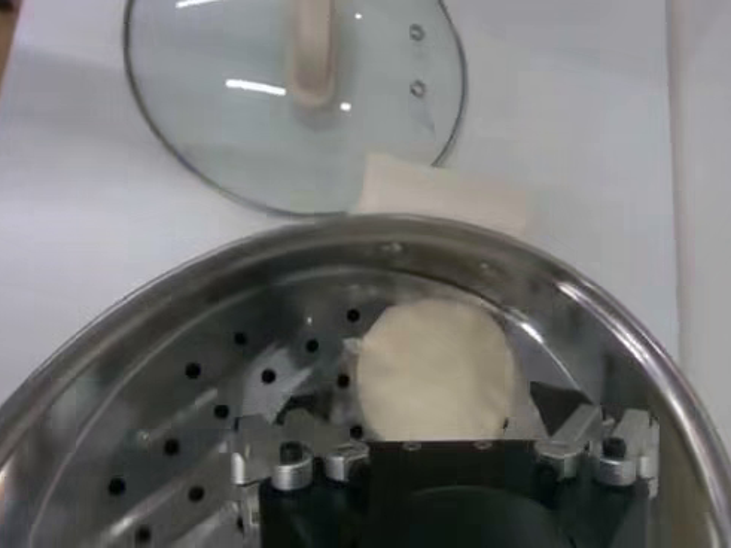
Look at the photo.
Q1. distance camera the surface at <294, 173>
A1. About 401 mm from the camera.

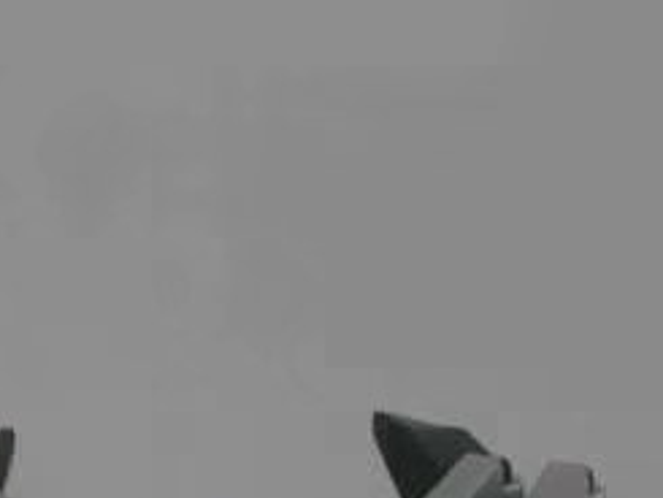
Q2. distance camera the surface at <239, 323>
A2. About 578 mm from the camera.

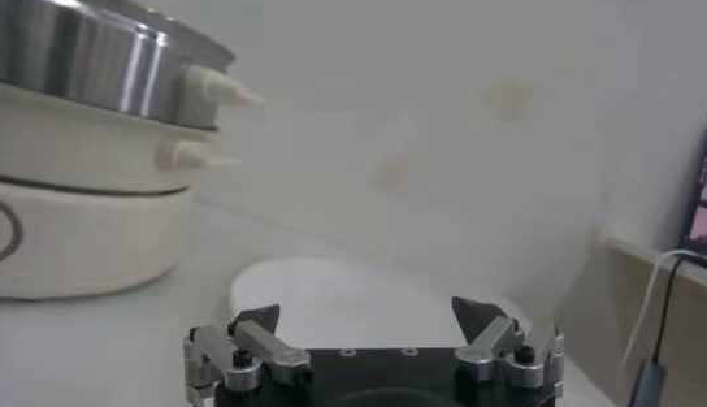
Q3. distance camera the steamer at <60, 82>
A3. About 264 mm from the camera.

